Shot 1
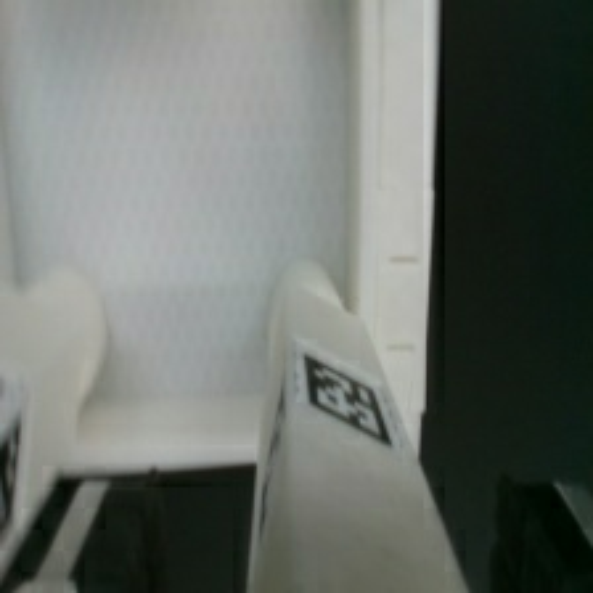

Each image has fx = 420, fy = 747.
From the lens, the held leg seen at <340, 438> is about 8 cm away.
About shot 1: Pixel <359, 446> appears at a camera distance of 8 cm.
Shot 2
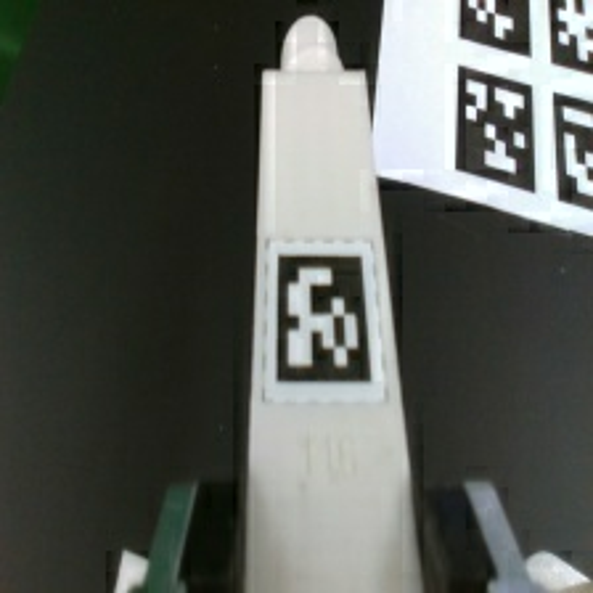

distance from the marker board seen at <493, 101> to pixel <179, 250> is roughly 21 cm
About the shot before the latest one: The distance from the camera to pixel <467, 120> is 19 cm.
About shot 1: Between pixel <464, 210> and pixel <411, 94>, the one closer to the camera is pixel <411, 94>.
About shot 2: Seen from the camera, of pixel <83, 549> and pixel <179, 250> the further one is pixel <179, 250>.
